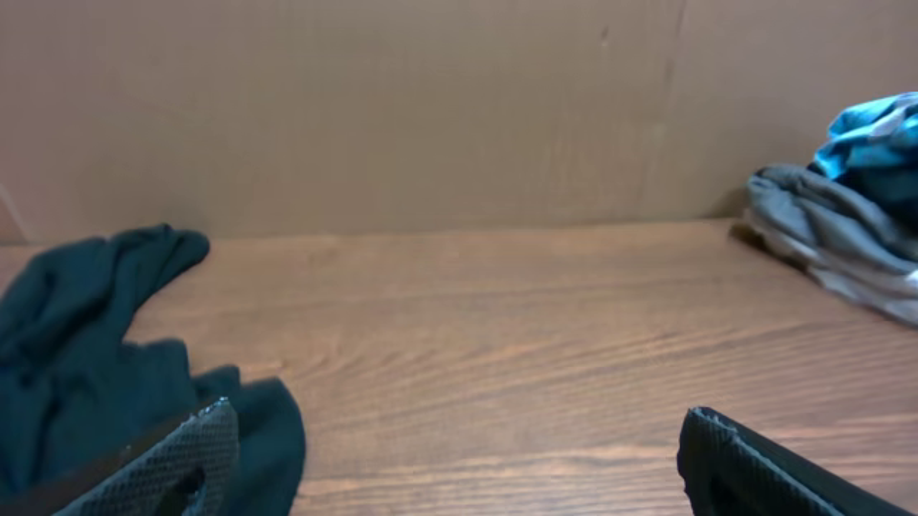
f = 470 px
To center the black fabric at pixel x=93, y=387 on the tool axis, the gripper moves 264 mm left and 157 mm down.
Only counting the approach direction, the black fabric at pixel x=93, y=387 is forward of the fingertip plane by 186 mm.
